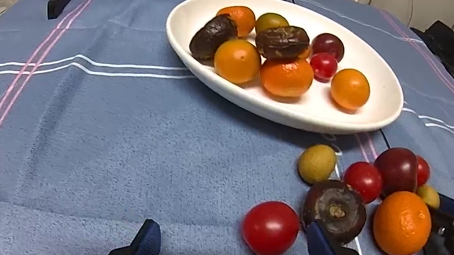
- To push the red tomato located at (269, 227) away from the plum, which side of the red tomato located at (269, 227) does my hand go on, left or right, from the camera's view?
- right
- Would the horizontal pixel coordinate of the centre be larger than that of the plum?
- no
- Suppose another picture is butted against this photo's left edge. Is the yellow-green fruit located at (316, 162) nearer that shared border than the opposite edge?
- no
